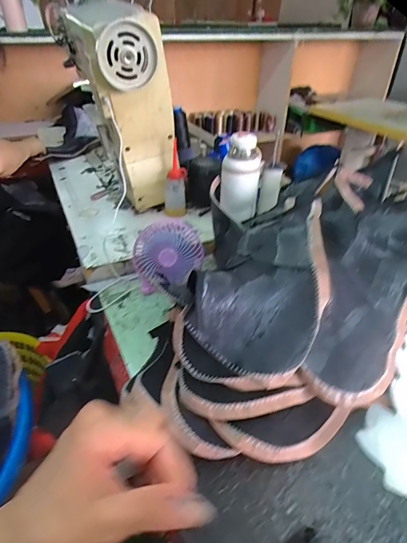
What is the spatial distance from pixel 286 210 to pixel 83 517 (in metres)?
0.615

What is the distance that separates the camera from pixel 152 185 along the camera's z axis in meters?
0.886

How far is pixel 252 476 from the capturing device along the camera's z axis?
0.392m

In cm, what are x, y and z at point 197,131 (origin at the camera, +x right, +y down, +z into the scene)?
(-3.5, -79.3, 204.4)

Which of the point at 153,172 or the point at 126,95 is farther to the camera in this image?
the point at 153,172

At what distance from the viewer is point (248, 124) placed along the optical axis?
2.134 metres

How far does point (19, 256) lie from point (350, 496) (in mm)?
1063

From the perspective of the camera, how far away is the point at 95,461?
18.8 centimetres

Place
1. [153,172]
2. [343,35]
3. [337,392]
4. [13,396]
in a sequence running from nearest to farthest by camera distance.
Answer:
[337,392] < [13,396] < [153,172] < [343,35]

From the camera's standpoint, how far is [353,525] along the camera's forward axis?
0.355 meters

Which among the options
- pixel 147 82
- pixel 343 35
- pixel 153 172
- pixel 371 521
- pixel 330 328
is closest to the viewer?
pixel 371 521

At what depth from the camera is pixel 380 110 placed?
2076 millimetres

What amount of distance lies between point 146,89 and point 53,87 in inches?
42.51

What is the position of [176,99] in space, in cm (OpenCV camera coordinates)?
(-15.1, -95.5, 200.1)

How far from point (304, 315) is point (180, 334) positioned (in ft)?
0.548

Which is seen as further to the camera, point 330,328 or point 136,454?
point 330,328

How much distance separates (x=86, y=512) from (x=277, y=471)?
282 mm

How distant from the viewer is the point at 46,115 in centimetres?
181.7

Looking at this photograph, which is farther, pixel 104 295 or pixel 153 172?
pixel 153 172

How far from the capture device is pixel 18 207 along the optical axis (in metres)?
1.057

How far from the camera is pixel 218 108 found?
2.216 m

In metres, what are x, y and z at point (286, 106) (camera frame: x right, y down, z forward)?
(0.480, -0.950, 2.080)

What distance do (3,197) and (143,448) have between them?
3.458 feet
